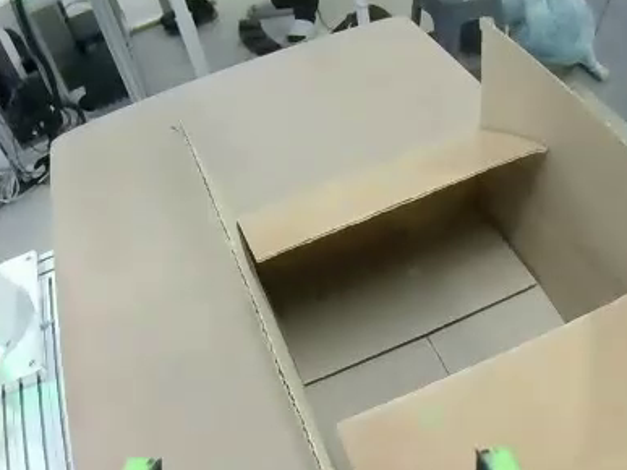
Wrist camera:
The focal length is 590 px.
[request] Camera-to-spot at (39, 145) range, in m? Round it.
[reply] Relative to the camera, the spot at (39, 145) sits at a depth of 2.1m.
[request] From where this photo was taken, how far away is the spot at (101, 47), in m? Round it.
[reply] The distance from the camera to the spot at (101, 47) is 2.3m.
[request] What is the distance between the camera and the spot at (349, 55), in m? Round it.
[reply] The spot at (349, 55) has a depth from the camera of 0.8m.
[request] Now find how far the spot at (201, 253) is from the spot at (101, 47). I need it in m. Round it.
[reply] A straight line from the spot at (101, 47) to the spot at (201, 253) would be 2.0m long.
